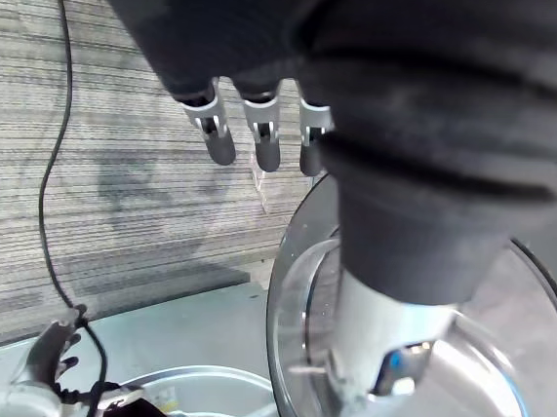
**From the camera's point of view, is the point at (493, 116) more than 4 inches away? Answer yes or no.**
no

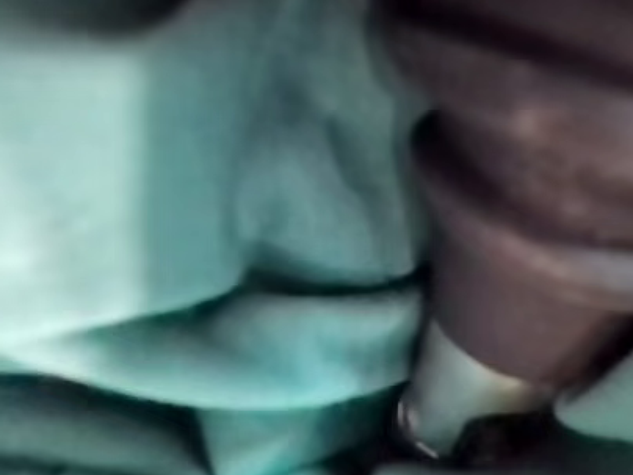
**From the camera's point of view, is the point at (107, 65) more than 4 inches away? Answer yes or no.**
no

